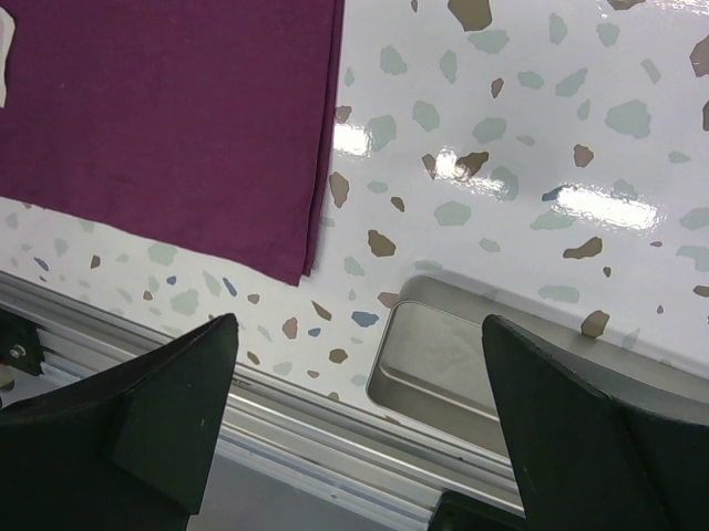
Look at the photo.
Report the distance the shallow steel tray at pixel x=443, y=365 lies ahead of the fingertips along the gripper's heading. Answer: Around 5.5 centimeters to go.
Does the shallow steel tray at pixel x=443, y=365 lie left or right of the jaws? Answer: For the shallow steel tray at pixel x=443, y=365, it's right.
